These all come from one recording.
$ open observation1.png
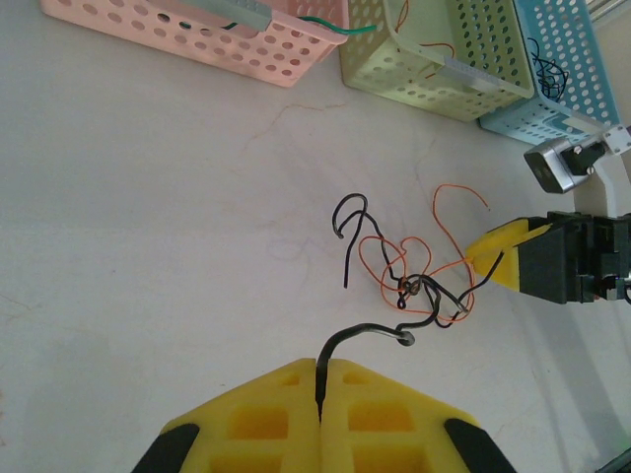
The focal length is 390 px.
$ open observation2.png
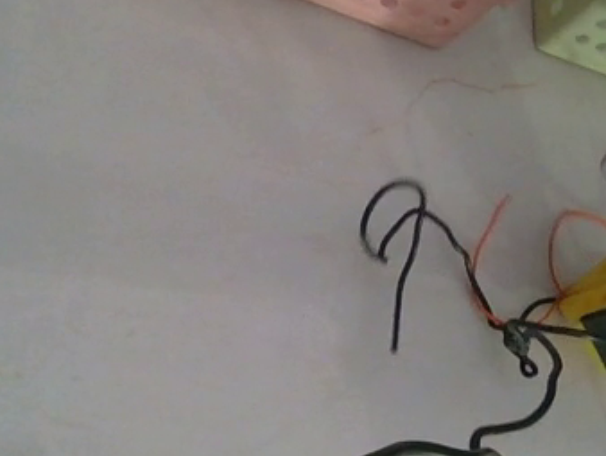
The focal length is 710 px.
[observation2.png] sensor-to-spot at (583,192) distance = 385mm
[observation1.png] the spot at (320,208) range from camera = 340mm
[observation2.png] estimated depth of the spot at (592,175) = 393mm
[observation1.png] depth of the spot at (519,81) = 436mm
